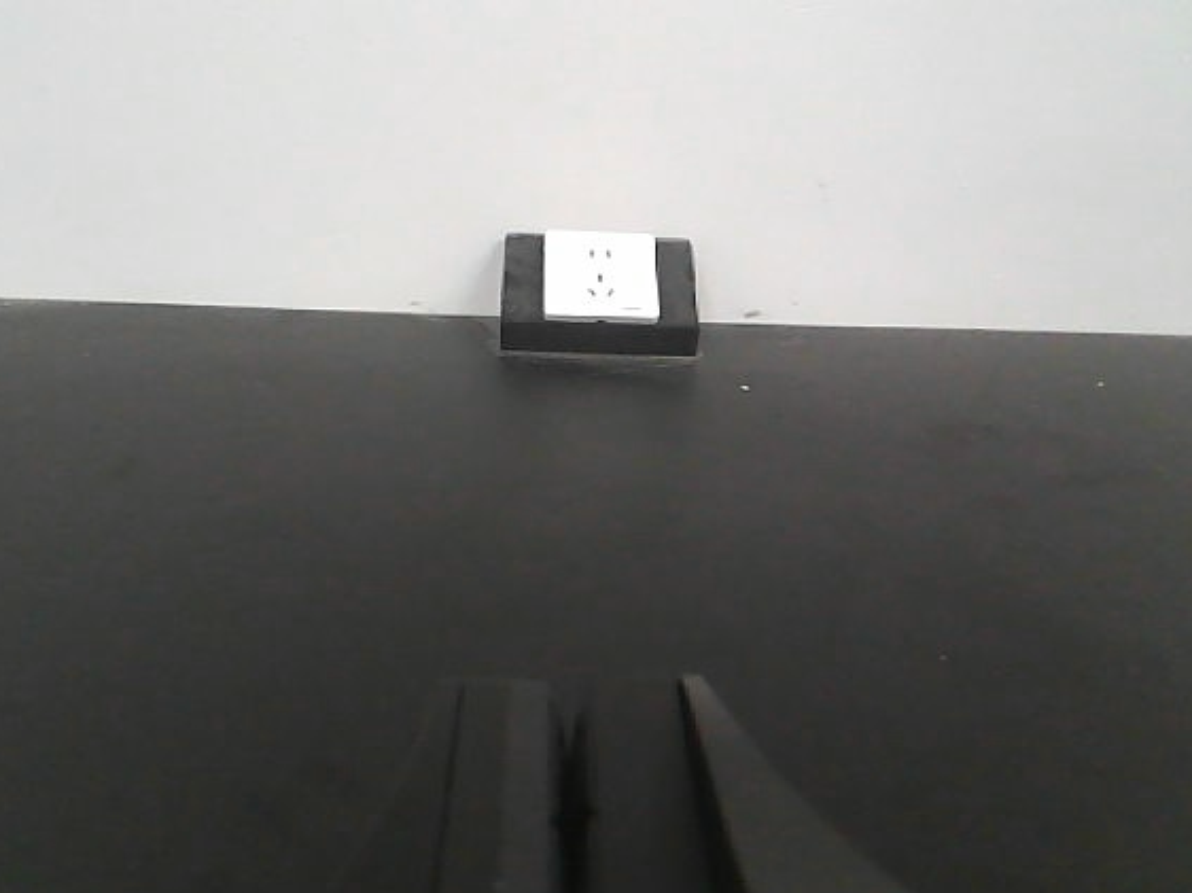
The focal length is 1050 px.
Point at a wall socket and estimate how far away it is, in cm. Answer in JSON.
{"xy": [599, 274], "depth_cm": 79.9}
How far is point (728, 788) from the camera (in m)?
0.091
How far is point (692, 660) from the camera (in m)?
0.434
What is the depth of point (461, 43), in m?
0.773
